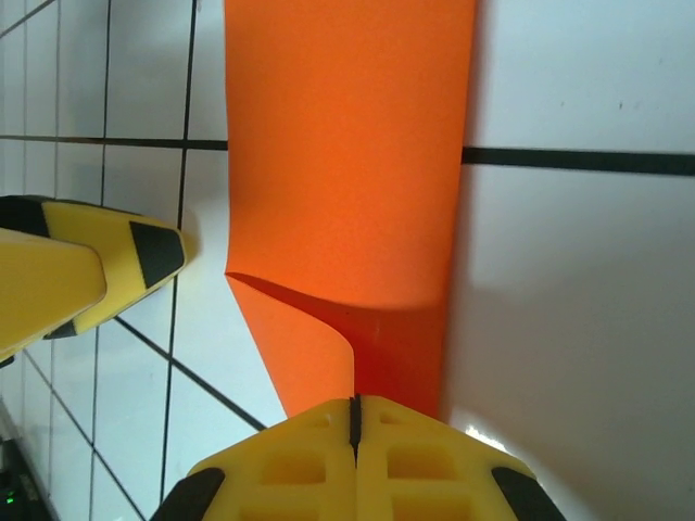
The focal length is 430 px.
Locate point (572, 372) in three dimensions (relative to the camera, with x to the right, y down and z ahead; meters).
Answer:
(0.045, 0.022, 0.085)

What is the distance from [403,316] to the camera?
0.360ft

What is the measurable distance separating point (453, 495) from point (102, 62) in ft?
0.957

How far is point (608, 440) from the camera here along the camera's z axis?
8.2cm

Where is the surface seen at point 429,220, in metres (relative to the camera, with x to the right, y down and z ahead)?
(0.020, -0.011, 0.104)

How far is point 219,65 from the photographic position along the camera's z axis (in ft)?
0.547

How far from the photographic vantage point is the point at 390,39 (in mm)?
107

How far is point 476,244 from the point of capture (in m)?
0.098

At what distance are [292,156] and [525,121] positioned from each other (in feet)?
0.230

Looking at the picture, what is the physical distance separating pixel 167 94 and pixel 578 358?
19.7 centimetres

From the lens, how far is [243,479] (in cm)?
6.2

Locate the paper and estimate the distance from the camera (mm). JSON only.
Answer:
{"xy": [327, 195], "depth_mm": 124}

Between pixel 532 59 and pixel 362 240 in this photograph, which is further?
pixel 362 240

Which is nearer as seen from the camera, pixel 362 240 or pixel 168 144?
pixel 362 240

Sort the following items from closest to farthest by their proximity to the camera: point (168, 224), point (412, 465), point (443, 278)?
point (412, 465) < point (443, 278) < point (168, 224)

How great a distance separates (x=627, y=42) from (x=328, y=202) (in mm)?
77

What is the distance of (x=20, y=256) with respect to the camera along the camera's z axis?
10.6 centimetres

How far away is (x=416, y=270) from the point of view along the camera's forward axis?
0.107m
